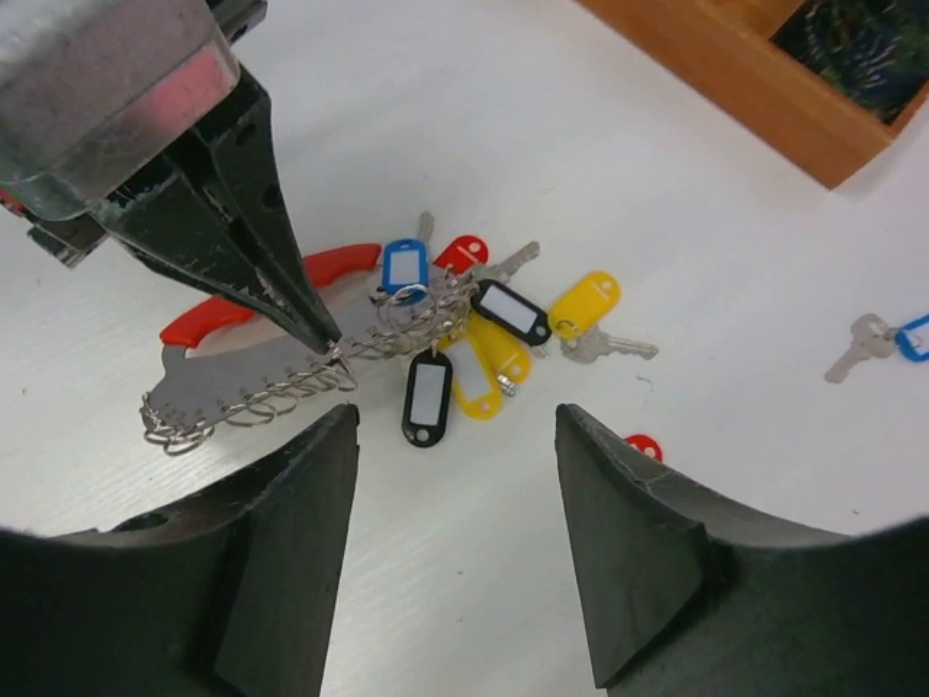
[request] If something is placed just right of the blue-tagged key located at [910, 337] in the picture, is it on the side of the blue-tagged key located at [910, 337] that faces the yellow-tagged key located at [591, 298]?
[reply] no
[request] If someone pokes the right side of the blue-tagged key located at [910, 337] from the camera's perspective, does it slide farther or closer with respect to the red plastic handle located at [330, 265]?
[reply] closer
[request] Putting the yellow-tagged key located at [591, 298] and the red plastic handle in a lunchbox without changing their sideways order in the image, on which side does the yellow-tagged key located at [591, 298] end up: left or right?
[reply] right
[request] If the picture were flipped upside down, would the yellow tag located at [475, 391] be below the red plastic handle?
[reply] no
